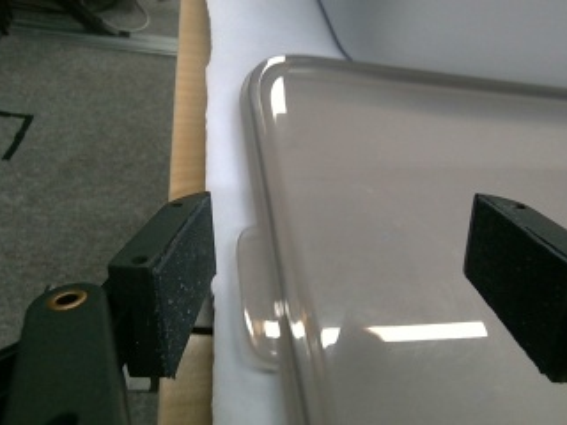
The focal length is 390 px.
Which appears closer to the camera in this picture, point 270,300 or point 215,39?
point 270,300

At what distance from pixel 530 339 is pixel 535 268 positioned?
0.048ft

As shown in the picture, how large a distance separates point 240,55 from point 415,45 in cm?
9.1

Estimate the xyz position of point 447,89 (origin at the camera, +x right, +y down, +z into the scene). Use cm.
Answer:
(9.4, -7.1, 21.5)

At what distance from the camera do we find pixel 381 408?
0.108m

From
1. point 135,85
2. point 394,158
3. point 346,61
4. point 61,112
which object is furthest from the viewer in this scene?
point 135,85

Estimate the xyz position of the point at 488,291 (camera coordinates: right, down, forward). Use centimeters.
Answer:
(4.9, 1.9, 8.9)

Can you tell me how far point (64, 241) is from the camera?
849 mm

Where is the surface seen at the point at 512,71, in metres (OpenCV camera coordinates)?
(0.134, -0.082, 0.217)

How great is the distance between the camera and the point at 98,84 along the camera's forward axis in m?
1.161

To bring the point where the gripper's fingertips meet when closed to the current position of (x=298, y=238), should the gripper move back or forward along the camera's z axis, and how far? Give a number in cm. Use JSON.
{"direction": "forward", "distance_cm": 2.3}

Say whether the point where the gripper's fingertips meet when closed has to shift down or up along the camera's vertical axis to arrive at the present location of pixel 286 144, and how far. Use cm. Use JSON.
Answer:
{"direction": "up", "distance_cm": 3.6}

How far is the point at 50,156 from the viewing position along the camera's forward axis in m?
0.974

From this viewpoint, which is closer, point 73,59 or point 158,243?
point 158,243

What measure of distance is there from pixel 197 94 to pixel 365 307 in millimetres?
142

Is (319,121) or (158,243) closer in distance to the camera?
(158,243)

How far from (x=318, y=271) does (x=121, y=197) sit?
90.6cm

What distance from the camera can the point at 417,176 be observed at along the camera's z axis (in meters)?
0.167

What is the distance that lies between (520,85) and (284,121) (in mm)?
159

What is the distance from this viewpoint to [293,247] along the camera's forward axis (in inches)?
5.24

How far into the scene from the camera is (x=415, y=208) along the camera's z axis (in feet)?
0.512

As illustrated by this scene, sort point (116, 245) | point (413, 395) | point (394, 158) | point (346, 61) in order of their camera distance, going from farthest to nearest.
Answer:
point (116, 245), point (346, 61), point (394, 158), point (413, 395)

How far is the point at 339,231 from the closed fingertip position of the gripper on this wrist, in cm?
2.9

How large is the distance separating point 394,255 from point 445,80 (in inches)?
5.10

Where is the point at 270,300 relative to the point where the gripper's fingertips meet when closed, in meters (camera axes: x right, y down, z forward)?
(-0.019, 0.020, 0.007)

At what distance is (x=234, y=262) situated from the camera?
0.418 ft

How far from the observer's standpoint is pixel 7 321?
736mm
